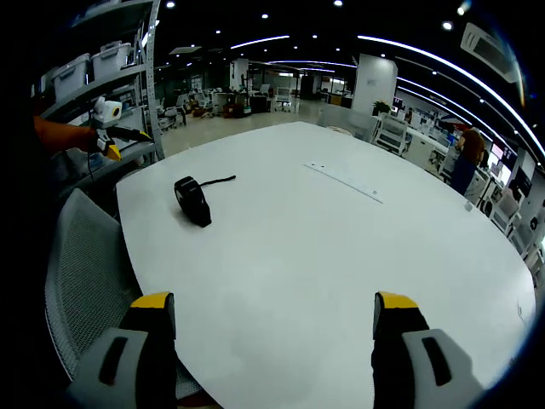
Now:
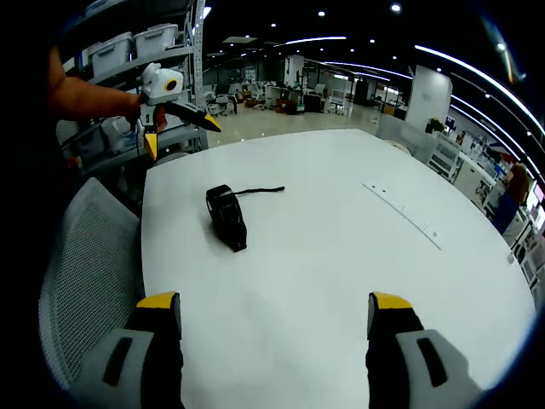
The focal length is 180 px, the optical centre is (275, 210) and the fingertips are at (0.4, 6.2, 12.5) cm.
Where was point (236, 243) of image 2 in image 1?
[202, 220]
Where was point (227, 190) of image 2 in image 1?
[191, 179]
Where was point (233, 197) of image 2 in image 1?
[196, 184]
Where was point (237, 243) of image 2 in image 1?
[203, 220]
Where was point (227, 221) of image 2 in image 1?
[193, 204]
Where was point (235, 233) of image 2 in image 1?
[201, 211]
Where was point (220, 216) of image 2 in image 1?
[187, 200]
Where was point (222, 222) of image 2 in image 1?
[190, 203]
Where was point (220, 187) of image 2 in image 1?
[185, 178]
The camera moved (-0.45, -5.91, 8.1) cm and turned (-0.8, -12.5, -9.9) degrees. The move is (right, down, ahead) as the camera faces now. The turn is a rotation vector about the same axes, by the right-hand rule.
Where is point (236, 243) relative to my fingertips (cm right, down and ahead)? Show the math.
In image 1: (202, 220)
Lens distortion: small
Without the rotation = (202, 220) rotated by (0.8, 12.5, 9.9) degrees = (244, 208)
Disparity in y = 208 - 243 = -35 px
Pixels from centre = 208 - 210 = -2 px
Depth = (focal length * move down - pixels from centre * move ahead) / disparity = (180 * (-5.91) - (-2) * 8.1) / (-35) = (-1063.8 - (-16.2)) / (-35) = -1047.6 / (-35) = 29.9 cm
Right of the camera ≈ -6.6 cm
Down from the camera ≈ 5.6 cm
From the fingertips = (right, down, depth) - fingertips = (-6.6, 5.6, 29.9) - (0.4, 6.2, 12.5) = (-7.0, -0.6, 17.4) cm
Would the fingertips close on that exact spot? no
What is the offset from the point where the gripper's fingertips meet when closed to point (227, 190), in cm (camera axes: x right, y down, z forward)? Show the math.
In image 1: (191, 179)
Lens distortion: too large to triangulate
Depth by eye ≈ 28.5 cm
Right of the camera = (x - centre x) * depth / focal length = (227 - 275) * 28.5 / 180 = -7.6 cm
Down from the camera = (y - centre y) * depth / focal length = (190 - 210) * 28.5 / 180 = -3.2 cm
From the fingertips = (right, down, depth) - fingertips = (-7.6, -3.2, 28.5) - (0.4, 6.2, 12.5) = (-8.0, -9.4, 16.0) cm
Would the fingertips close on that exact spot? no
